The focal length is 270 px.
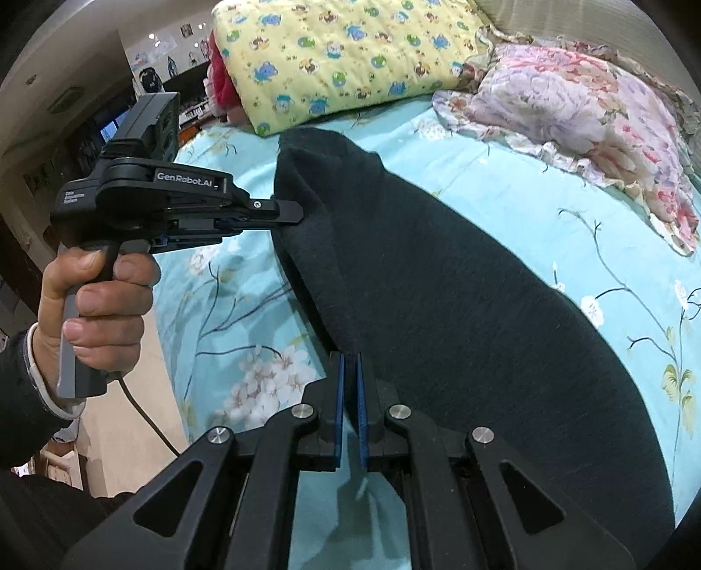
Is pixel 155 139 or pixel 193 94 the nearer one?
pixel 155 139

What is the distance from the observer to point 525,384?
4.44 inches

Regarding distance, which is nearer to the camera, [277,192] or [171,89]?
[277,192]

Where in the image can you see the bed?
(592,246)

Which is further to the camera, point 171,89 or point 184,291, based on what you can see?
point 171,89

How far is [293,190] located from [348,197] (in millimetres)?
48

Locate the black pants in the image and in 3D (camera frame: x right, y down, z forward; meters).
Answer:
(460, 272), at (0.072, -0.011, 0.162)

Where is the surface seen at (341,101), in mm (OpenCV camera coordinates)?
(-10, -300, 359)

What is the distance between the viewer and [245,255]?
0.263 m

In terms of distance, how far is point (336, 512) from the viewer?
0.376ft

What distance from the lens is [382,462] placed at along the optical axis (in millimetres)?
62

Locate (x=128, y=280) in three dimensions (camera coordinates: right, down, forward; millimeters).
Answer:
(-133, -5, 123)

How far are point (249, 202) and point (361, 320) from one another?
0.349ft

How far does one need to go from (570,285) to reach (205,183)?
266 mm

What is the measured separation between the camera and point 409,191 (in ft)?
0.685

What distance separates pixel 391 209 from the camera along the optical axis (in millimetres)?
198

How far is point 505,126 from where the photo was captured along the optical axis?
11.73 inches

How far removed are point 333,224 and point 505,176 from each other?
21.5 cm

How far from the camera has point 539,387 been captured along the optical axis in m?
0.108
